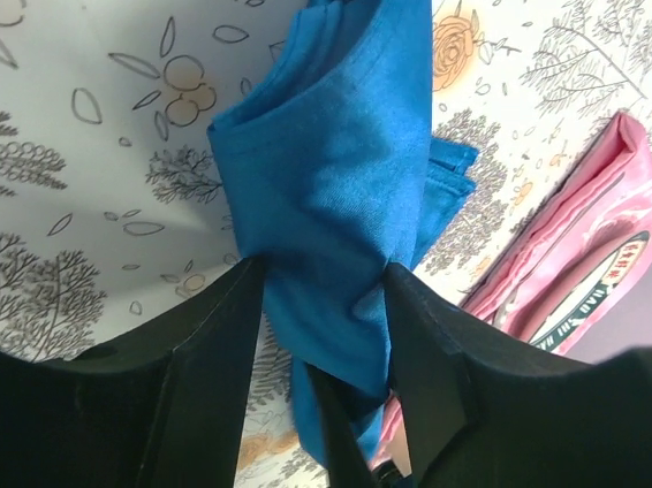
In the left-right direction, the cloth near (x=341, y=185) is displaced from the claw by 0.6 centimeters right.
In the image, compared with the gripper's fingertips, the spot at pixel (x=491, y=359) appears lower.
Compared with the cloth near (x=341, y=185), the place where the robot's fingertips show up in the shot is lower.
